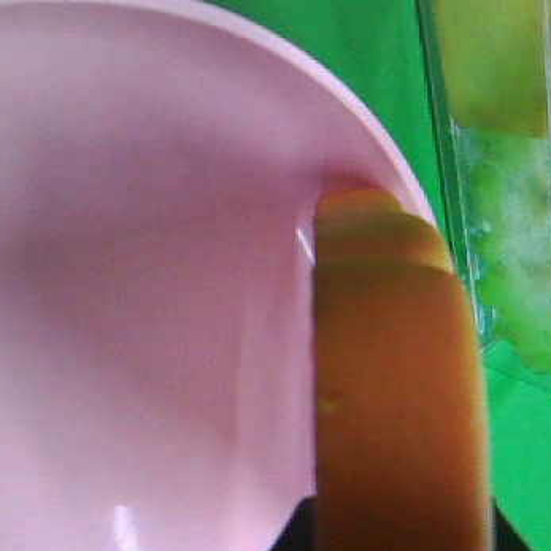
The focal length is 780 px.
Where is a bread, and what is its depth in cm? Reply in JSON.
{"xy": [402, 429], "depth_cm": 8.0}
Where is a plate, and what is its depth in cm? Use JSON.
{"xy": [110, 167], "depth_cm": 15.4}
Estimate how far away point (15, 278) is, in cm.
15.1
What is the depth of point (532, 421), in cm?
34.3
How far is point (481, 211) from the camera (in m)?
0.261
